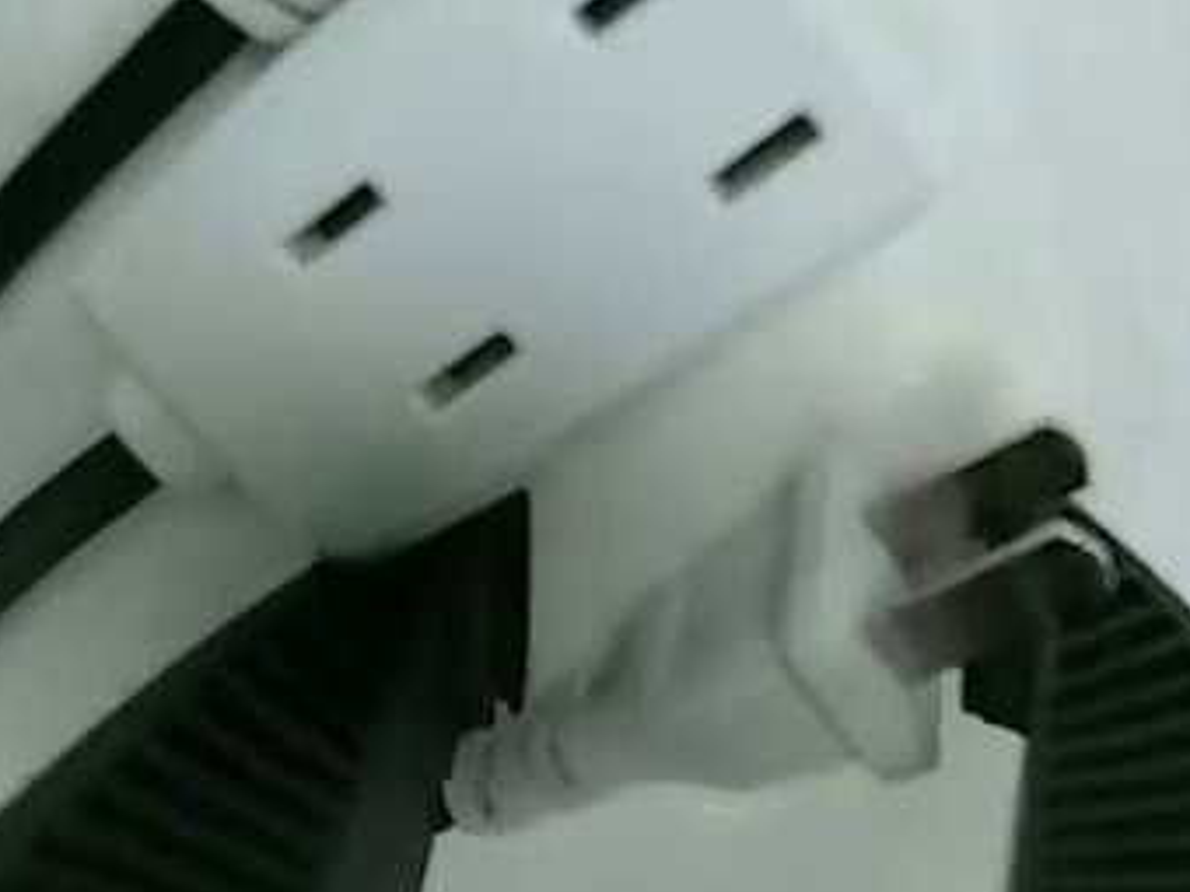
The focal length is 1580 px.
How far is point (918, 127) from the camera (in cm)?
10.1
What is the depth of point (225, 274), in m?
0.109
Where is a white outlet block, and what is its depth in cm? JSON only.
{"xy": [610, 113], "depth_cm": 10.2}
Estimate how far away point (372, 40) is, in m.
0.102
